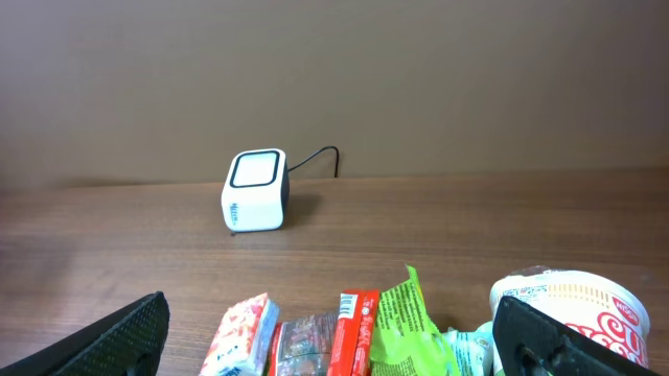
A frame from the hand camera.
In the gripper's frame, the red bar seen at <353, 333> sits relative to its pointing line, up or down, at 143 mm down.
The TCP must translate sideways to align with the red bar seen at <353, 333>, by 17 mm to the right.
The gripper's remaining advance to be level with the red bar seen at <353, 333> is 121 mm.
